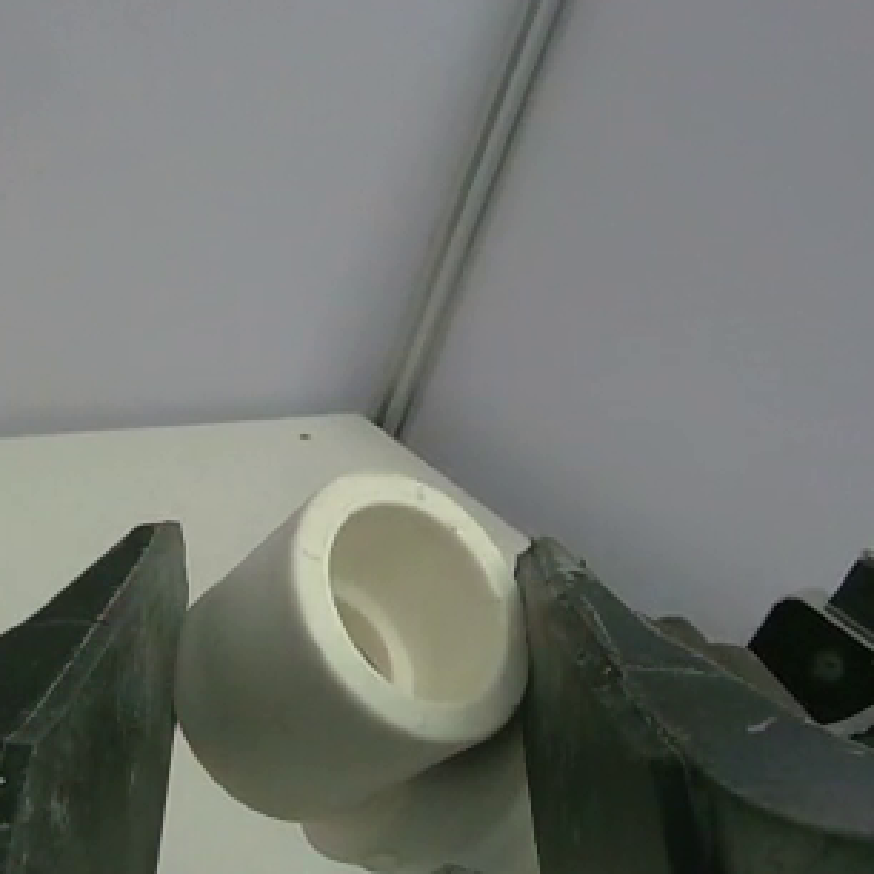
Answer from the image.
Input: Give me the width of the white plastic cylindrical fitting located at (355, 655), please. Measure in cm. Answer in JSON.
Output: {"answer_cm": 3.1}
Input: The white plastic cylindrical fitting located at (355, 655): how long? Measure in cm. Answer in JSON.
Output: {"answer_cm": 4.4}
